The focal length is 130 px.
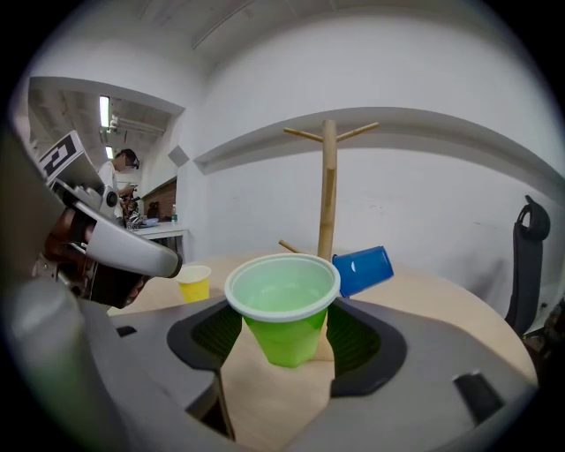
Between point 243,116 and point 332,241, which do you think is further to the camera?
point 243,116

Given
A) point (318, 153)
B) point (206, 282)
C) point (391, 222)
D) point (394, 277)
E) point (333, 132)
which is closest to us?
point (333, 132)

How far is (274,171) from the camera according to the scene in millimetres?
915

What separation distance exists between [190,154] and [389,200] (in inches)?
70.49

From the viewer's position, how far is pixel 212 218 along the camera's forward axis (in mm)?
1327

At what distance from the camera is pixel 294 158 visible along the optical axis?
32.77 inches

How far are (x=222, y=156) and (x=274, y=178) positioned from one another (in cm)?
72.0

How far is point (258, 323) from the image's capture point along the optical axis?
73mm

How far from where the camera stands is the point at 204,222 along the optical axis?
139.2cm

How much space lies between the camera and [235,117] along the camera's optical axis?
0.86 m

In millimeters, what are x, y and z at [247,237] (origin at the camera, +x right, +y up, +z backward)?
(-294, -97, -1092)

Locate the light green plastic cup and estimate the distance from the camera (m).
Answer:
(285,305), 0.112 m

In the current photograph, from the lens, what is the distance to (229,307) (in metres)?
0.08

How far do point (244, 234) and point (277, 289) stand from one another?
103.9 centimetres

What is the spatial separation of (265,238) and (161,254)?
0.92 m

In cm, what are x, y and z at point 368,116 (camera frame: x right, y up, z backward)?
(45.7, 58.3, -51.7)

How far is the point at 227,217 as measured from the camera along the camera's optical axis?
1201 mm

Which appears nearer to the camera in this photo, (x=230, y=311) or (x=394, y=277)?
(x=230, y=311)
